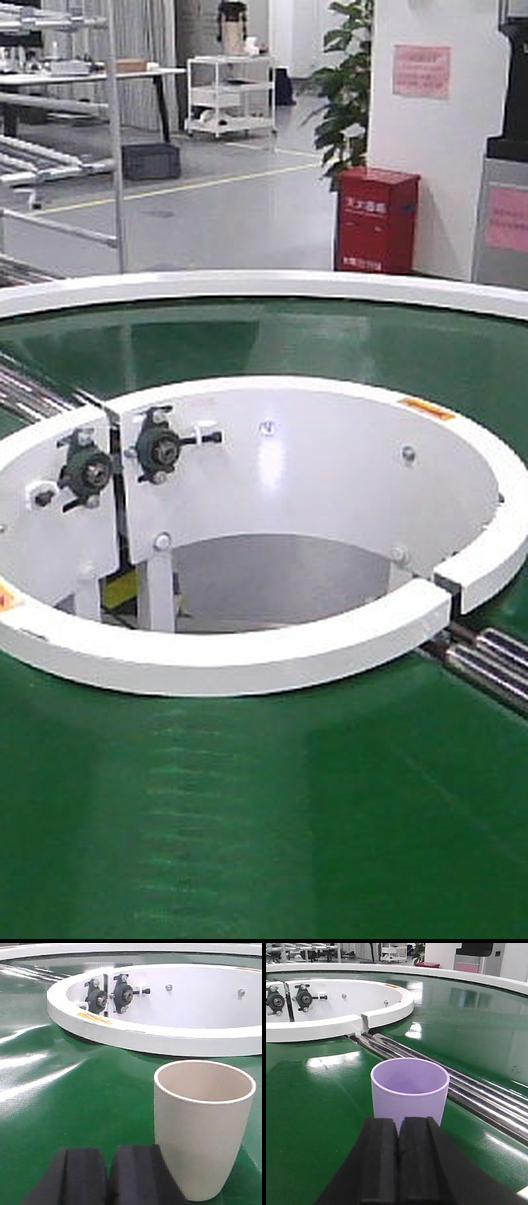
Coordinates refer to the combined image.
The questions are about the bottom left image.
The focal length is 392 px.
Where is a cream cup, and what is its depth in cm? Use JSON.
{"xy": [203, 1125], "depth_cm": 28.4}
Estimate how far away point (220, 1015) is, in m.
1.11
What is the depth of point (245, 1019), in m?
1.07
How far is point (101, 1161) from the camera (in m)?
0.11
